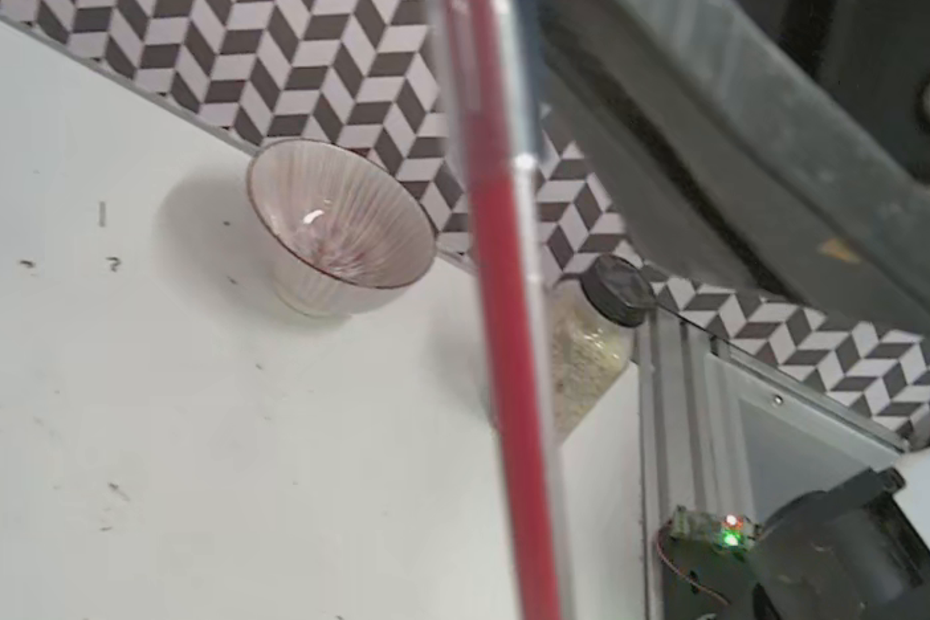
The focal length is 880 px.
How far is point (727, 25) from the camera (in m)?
0.081
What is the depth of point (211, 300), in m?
0.501
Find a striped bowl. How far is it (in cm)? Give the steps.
Location: (339, 215)
Opposite edges: (271, 241), (413, 199)
Size in pixels = √((413 - 271)² + (241 - 199)²) = 148 px
Physical size ≈ 9.2 cm
Depth = focal length × physical size / size in pixels = 880 × 9.2 / 148 = 54.7 cm
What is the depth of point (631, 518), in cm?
55.5
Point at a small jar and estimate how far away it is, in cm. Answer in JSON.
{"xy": [587, 358], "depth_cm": 50.9}
